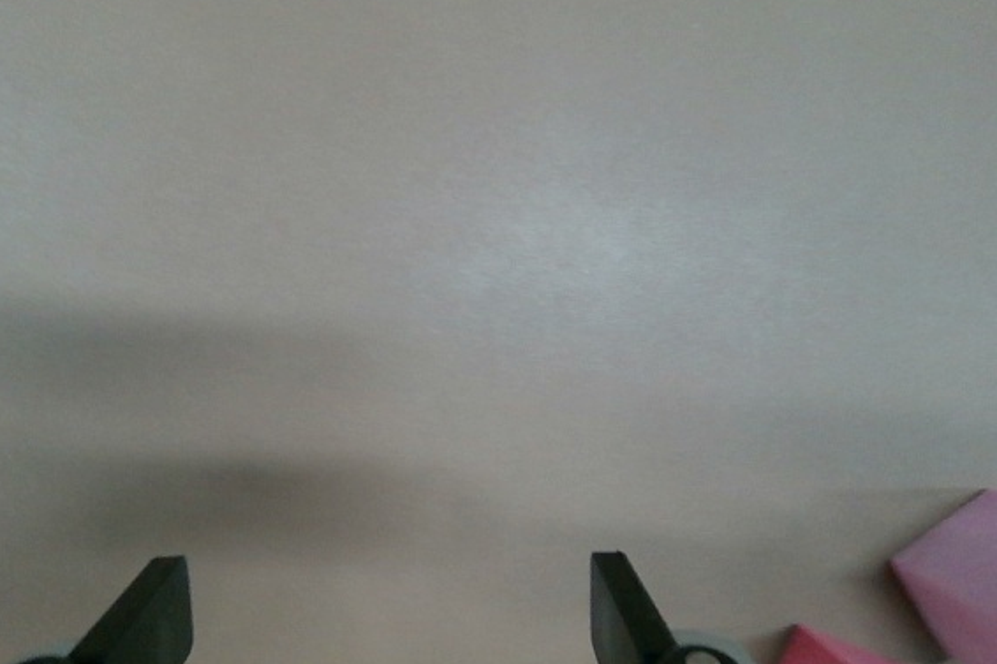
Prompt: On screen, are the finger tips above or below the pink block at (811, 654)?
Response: The finger tips appear above the pink block at (811, 654) in the shot.

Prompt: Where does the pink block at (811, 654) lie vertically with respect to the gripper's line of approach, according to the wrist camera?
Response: Roughly 4.1 in down.

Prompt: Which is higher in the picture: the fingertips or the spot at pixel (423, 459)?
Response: In the picture, the spot at pixel (423, 459) appears higher than the fingertips.

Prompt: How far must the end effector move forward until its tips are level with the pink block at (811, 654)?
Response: 4.7 in.

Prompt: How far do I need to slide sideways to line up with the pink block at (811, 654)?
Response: Just about 6.9 in right.

